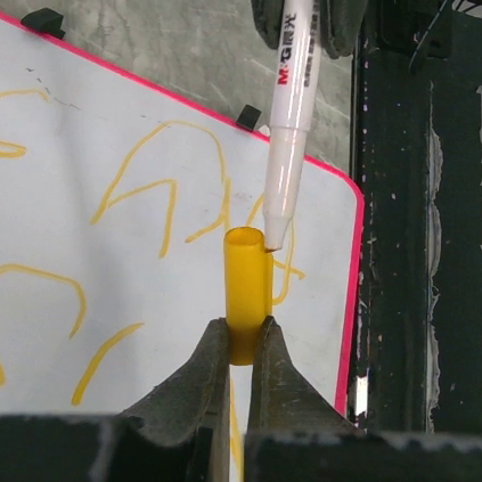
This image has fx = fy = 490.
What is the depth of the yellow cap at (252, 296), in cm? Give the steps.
Real span ≈ 1.2 cm
Edges: (226, 296), (270, 296)
Span in pixels = 270 - 226 = 44 px
Depth = focal length × real span / span in pixels = 490 × 1.2 / 44 = 13.4 cm
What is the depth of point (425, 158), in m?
0.423
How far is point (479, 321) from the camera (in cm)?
41.8
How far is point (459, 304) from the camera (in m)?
0.414
